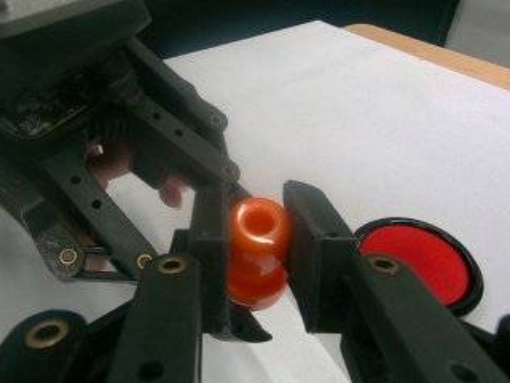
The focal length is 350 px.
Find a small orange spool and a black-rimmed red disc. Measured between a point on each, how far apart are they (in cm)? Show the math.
Small orange spool: pixel (260, 219), depth ~ 9.5 cm
Black-rimmed red disc: pixel (405, 238), depth ~ 20.5 cm
Difference in the image plane ~ 10.0 cm
Depth difference = 20.5 - 9.5 = 11.0 cm
Straight-line distance = sqrt(difference in the image plane**2 + depth difference**2) = sqrt(10.0**2 + 11.0**2) = 14.9 cm
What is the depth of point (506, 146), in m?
0.28
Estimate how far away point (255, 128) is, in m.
0.33
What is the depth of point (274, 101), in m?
0.37
